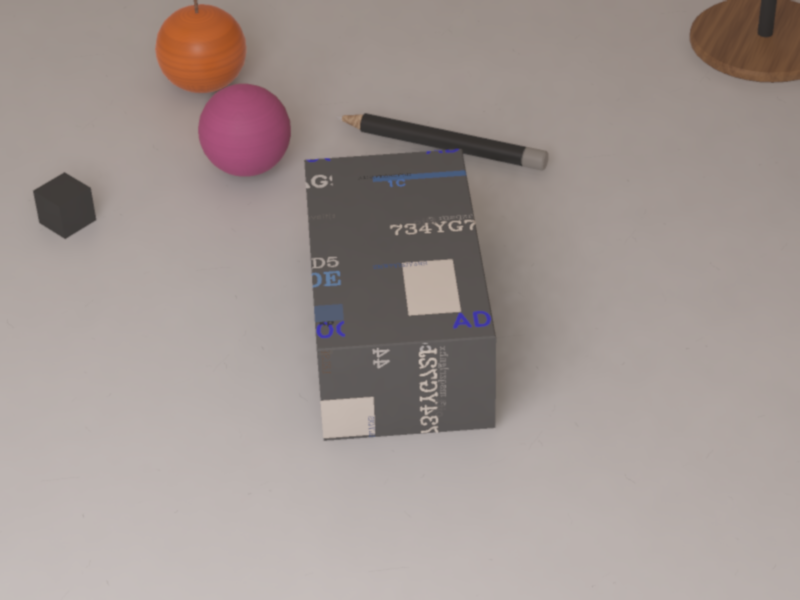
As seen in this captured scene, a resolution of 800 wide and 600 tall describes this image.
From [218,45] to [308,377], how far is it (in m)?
0.285

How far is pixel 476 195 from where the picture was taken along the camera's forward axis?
3.680 ft

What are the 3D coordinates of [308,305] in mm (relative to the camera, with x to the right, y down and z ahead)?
(-53, 3, 1046)

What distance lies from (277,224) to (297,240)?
0.021m

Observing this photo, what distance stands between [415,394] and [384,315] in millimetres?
45

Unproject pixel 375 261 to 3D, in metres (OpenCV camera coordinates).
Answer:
(-0.013, -0.021, 0.971)

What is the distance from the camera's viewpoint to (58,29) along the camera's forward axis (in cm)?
128.4

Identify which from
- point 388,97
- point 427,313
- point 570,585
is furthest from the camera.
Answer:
point 388,97

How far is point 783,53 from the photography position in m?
1.220

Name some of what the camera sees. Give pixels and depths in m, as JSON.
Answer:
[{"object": "box", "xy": [399, 296], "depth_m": 0.948}, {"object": "ball", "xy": [244, 130], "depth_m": 1.103}]

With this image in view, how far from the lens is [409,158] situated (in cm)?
104.2

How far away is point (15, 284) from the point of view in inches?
42.03

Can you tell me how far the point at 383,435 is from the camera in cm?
96.0

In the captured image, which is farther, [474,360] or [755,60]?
[755,60]

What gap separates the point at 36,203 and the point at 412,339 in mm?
300

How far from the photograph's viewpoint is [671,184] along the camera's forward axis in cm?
112.5

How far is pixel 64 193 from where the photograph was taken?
1.093 meters
